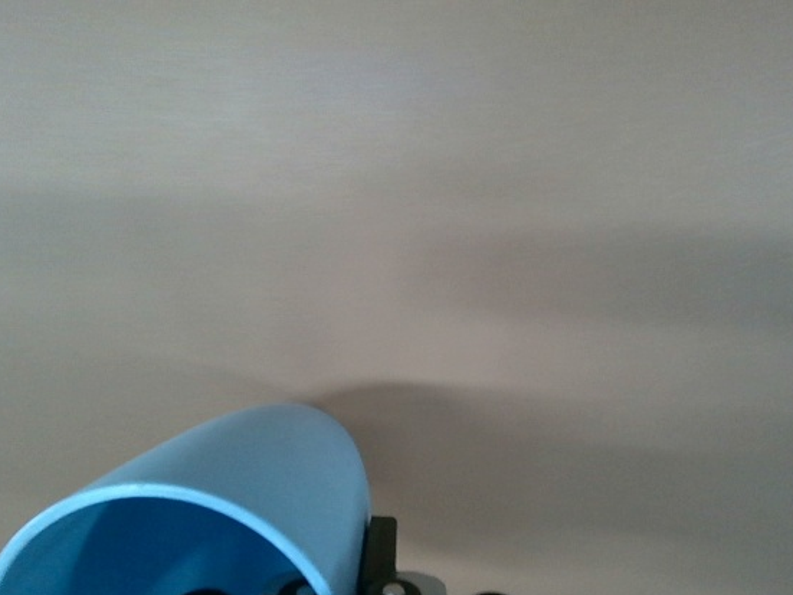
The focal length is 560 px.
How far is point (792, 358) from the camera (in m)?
0.194
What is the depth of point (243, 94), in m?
0.197
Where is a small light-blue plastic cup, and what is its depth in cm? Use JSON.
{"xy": [251, 500], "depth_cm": 11.2}
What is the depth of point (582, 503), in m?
0.220
